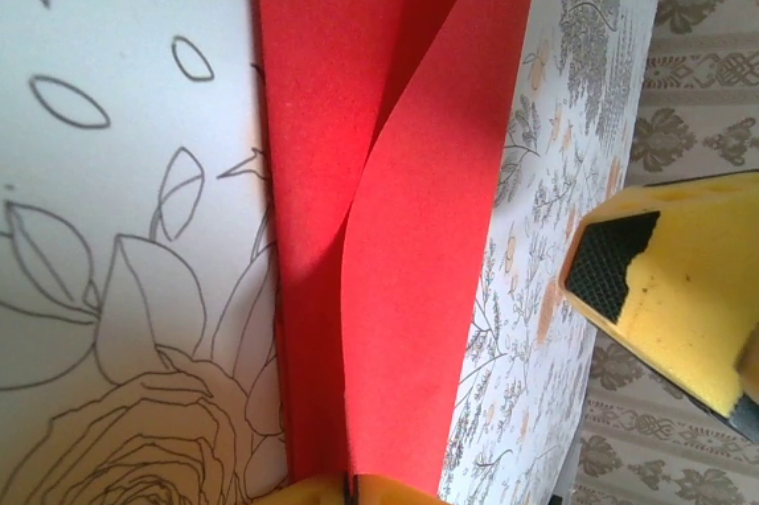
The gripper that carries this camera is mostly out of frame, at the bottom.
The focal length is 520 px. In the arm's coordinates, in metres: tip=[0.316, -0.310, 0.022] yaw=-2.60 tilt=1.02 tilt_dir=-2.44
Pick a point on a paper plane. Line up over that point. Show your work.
Paper plane: at (422, 258)
Where the gripper would land: (313, 485)
Gap right in the image ≈ 0.033 m
Gap up in the image ≈ 0.039 m
Image right, in the arm's axes = (cos(yaw), sin(yaw)) = (cos(-2.60), sin(-2.60)) = (-0.857, -0.516)
Image up, in the arm's axes = (-sin(yaw), cos(yaw)) = (0.516, -0.857)
Move = gap right × image right + gap up × image up = 0.033 × (-0.857, -0.516) + 0.039 × (0.516, -0.857) = (-0.008, -0.050) m
Target = tip + move = (0.316, -0.310) + (-0.008, -0.050) = (0.308, -0.360) m
Distance to move = √((-0.008)² + (-0.050)²) = 0.051 m
Lined up before the move (within 0.02 m)? 0.051 ≥ 0.02, so no
